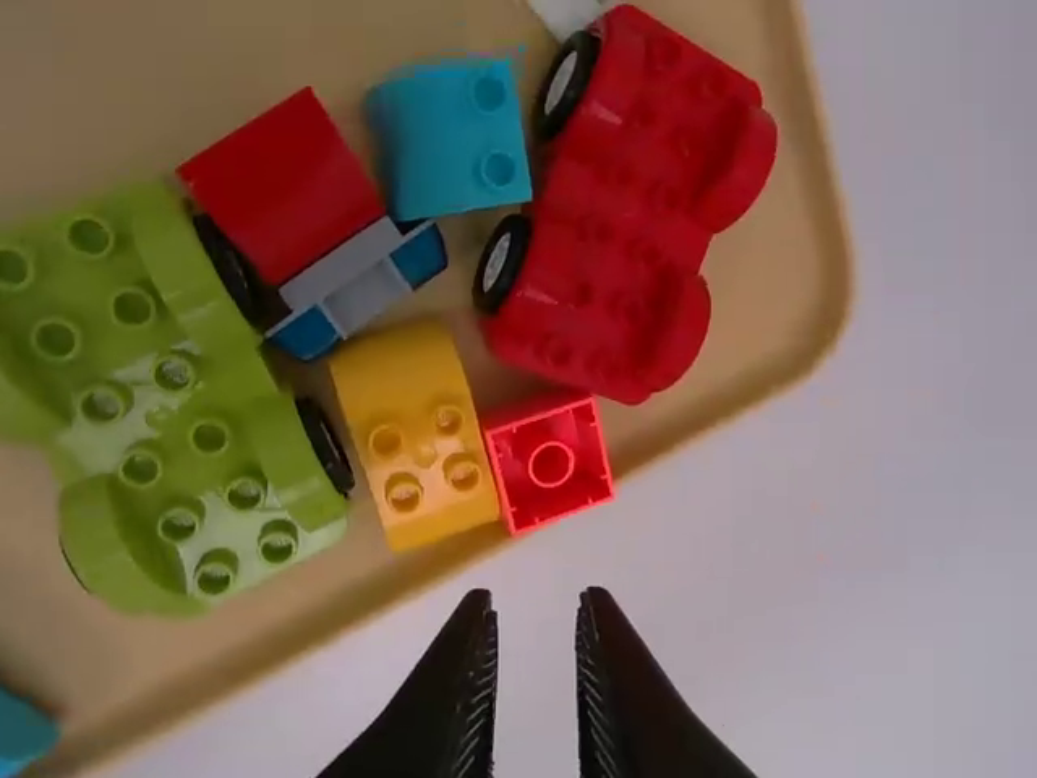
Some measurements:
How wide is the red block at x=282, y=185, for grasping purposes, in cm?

3.2 centimetres

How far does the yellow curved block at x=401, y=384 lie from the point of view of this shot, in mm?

162 millimetres

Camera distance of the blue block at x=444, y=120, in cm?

14.1 centimetres

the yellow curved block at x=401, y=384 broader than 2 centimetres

Yes

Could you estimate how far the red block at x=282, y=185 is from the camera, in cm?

13.6 centimetres

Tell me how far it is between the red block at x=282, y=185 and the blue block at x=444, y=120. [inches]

1.5 inches

